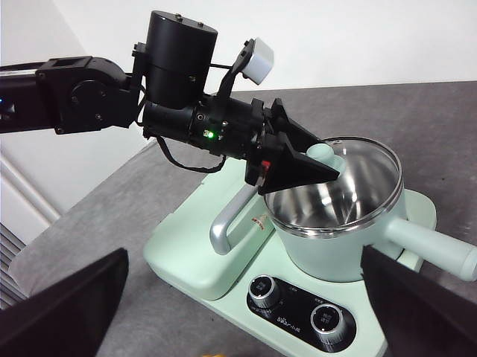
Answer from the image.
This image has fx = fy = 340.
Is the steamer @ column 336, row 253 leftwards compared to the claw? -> no
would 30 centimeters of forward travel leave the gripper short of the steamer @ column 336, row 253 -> no
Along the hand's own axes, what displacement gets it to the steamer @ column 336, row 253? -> right 9.6 centimeters, down 12.9 centimeters, forward 19.5 centimeters
